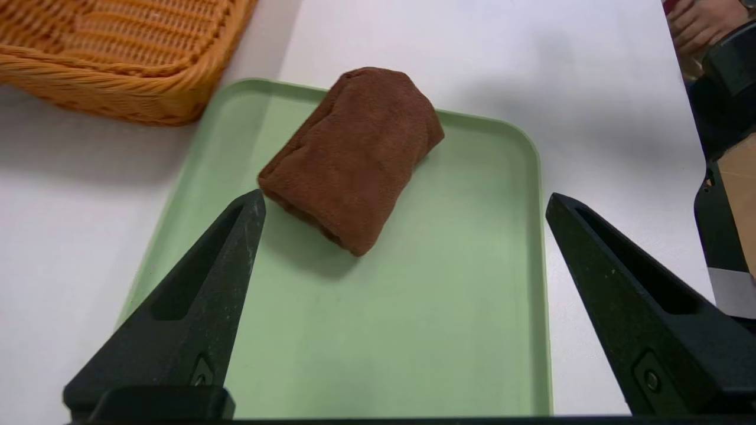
The distance from the camera to the brown cloth @ column 337, row 175 is 22.9 centimeters.
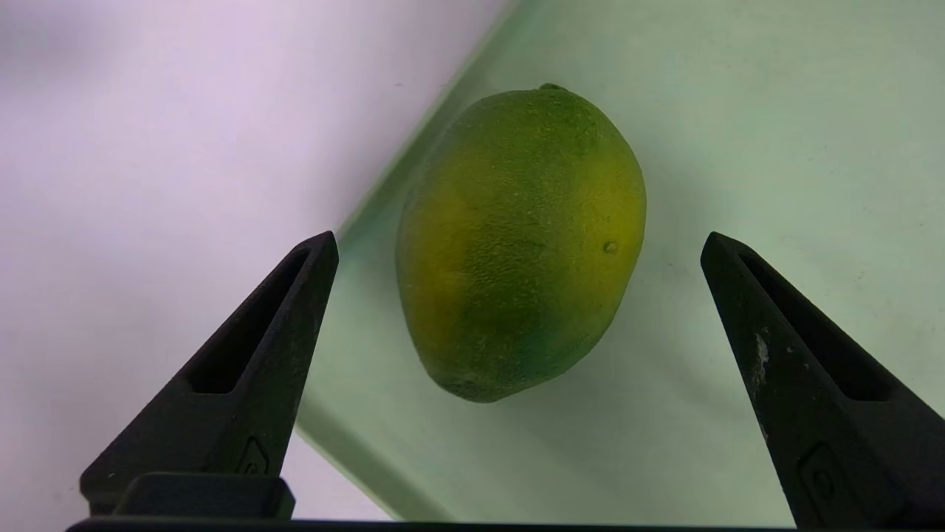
The distance from the camera to the green oval fruit @ column 520, row 235 is 10.5 centimeters.
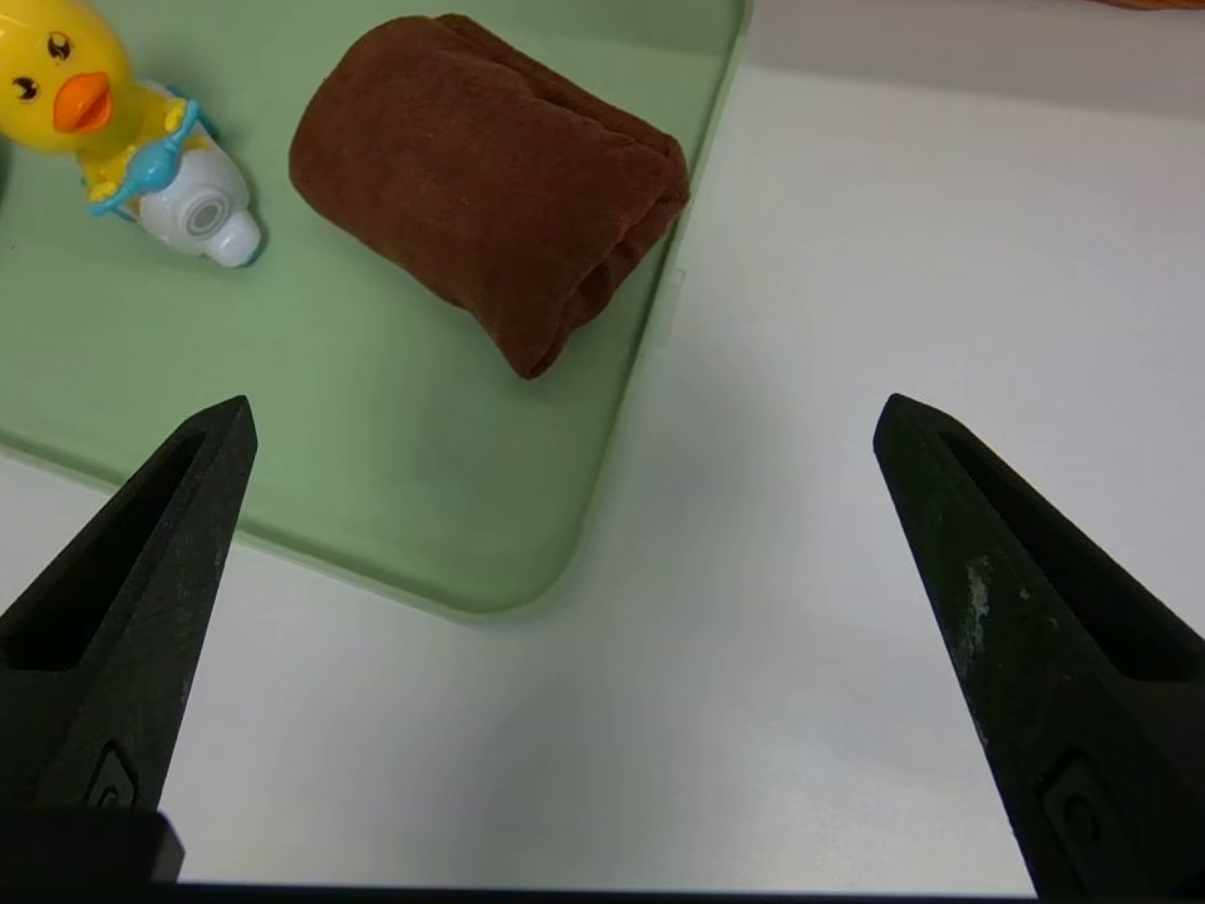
The distance from the camera to the brown cloth @ column 505, row 183 is 24.4 centimeters.
